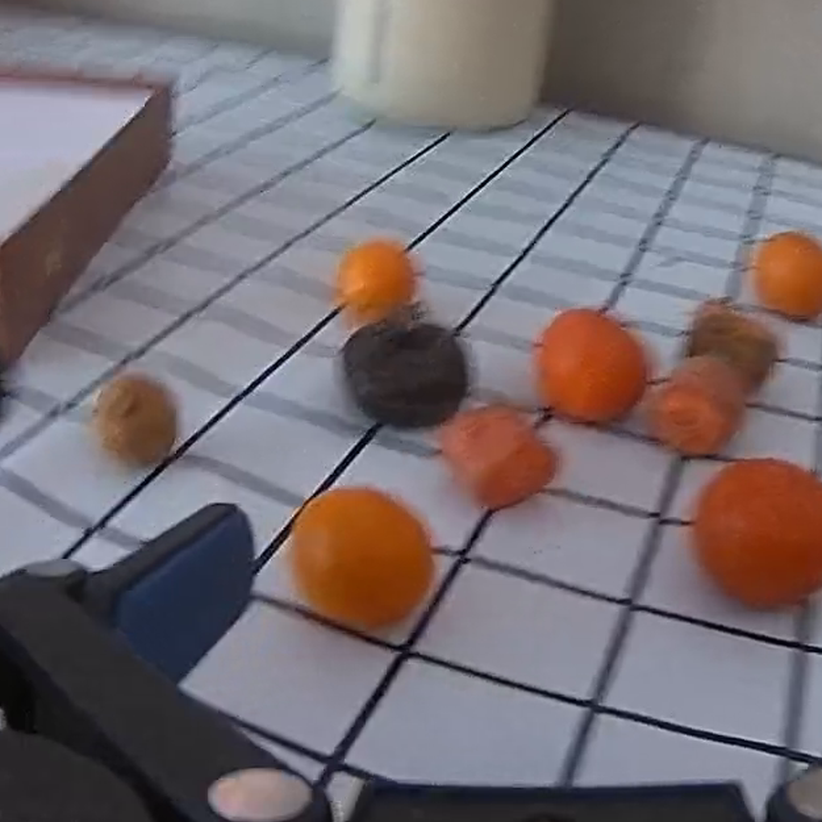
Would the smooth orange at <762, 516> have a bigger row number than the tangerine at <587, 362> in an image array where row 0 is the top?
yes
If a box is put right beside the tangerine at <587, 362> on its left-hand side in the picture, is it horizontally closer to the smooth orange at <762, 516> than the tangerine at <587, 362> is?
no
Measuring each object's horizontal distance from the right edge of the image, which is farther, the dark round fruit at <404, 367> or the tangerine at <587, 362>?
the dark round fruit
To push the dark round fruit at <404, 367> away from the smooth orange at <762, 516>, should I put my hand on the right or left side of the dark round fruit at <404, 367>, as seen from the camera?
right
